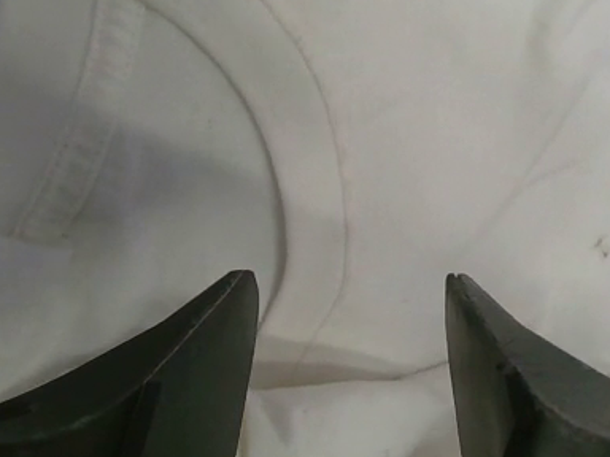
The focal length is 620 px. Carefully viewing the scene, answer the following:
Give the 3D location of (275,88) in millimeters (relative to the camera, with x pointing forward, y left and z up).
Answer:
(173, 8, 39)

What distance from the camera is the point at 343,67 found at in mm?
180

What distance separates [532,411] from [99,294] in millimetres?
130

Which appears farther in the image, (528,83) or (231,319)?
(528,83)

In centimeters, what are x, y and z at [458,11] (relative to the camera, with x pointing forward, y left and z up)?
(19.2, -5.0, 7.0)

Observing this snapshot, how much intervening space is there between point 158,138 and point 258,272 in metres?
0.054

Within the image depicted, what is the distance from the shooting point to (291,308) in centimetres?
20.7

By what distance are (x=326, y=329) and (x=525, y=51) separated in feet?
0.402

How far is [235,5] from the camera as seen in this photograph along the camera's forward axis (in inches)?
6.19

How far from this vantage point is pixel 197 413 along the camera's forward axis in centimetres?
10.3

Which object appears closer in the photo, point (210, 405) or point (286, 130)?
point (210, 405)

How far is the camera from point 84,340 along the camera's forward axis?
17.7 centimetres

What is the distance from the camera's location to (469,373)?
11.0 centimetres

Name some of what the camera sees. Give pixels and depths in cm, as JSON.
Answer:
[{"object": "cream t-shirt", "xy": [502, 35], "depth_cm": 20.6}]

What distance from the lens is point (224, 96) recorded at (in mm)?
168

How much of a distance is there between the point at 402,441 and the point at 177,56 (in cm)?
17.1

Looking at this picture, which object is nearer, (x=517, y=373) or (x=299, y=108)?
(x=517, y=373)

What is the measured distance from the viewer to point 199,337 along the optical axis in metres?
0.105
